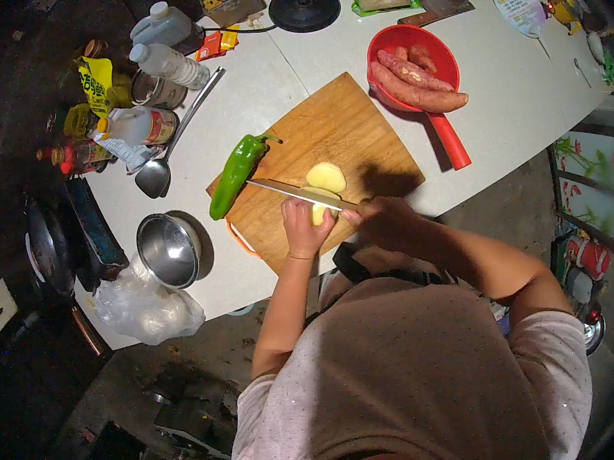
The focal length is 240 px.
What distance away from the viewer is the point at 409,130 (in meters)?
0.43

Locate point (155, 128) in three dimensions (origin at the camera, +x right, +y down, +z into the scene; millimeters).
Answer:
(-319, -209, 384)

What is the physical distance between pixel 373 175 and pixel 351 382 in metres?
0.38

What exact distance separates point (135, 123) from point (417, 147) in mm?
584

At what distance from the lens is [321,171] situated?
1.443 ft

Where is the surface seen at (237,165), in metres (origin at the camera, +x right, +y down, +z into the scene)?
(-0.133, -0.123, 0.425)

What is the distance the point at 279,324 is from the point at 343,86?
0.46 meters

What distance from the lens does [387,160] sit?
0.43 meters

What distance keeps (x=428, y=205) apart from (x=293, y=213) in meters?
0.30

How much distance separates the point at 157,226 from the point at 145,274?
5.30 inches

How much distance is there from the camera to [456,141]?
0.33 metres

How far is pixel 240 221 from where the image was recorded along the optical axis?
509 millimetres

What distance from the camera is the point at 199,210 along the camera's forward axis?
0.52m

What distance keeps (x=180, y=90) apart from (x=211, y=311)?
1.950ft

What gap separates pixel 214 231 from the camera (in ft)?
1.76

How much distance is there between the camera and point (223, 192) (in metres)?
0.46

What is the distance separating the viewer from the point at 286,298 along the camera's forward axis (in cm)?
39.8

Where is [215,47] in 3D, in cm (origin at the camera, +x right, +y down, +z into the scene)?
(-21.0, -41.1, 38.1)
